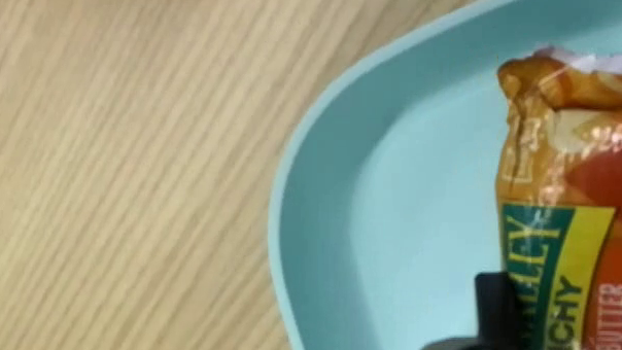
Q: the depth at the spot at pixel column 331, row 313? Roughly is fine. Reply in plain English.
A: The distance from the camera to the spot at pixel column 331, row 313 is 250 mm.
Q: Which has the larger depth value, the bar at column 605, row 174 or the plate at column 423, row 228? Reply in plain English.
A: Of the bar at column 605, row 174 and the plate at column 423, row 228, the more distant from the viewpoint is the plate.
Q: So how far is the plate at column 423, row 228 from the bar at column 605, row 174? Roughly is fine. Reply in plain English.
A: The 3D distance between the plate at column 423, row 228 and the bar at column 605, row 174 comes to 99 mm.
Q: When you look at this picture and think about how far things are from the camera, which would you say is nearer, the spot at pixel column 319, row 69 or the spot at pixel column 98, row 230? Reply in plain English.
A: Measured from the camera, the closer of the spot at pixel column 319, row 69 and the spot at pixel column 98, row 230 is the spot at pixel column 319, row 69.
